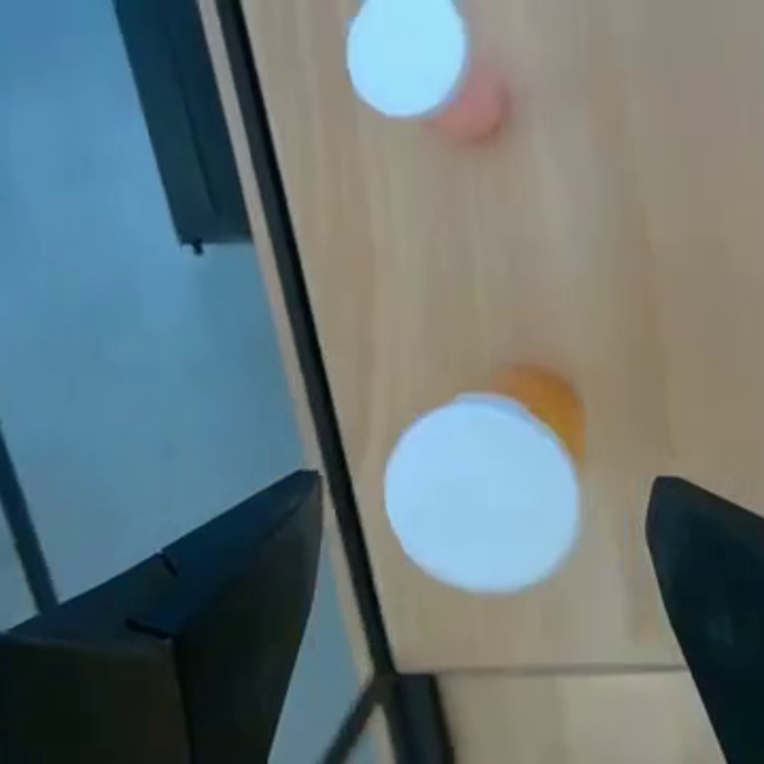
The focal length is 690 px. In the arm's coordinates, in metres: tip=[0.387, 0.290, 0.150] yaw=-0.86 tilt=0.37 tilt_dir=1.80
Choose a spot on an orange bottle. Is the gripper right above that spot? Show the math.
Orange bottle: at (489, 487)
Where the gripper would land: (535, 446)
Gap right in the picture ≈ -0.010 m
Gap up in the picture ≈ -0.010 m
Picture right, in the arm's axes = (cos(yaw), sin(yaw)) = (cos(-0.86), sin(-0.86)) = (0.652, -0.758)
Picture up, in the arm's axes = (-sin(yaw), cos(yaw)) = (0.758, 0.652)
Move = gap right × picture right + gap up × picture up = -0.010 × (0.652, -0.758) + (-0.010) × (0.758, 0.652) = (-0.014, 0.001) m
Goal = tip + move = (0.387, 0.290) + (-0.014, 0.001) = (0.373, 0.291) m
Length of the move = √((-0.014)² + 0.001²) = 0.014 m
Lined up (within 0.02 m)? 0.014 < 0.02, so yes
